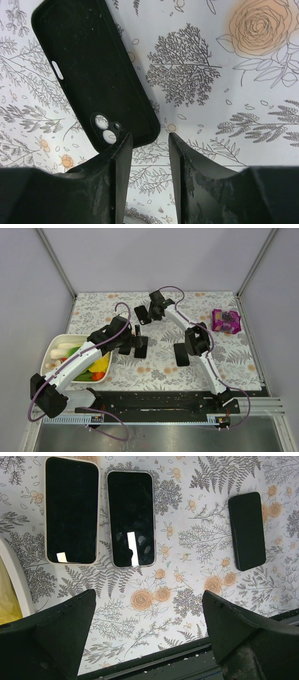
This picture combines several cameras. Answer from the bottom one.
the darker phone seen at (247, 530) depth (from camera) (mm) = 355
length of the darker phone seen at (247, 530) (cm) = 14.7
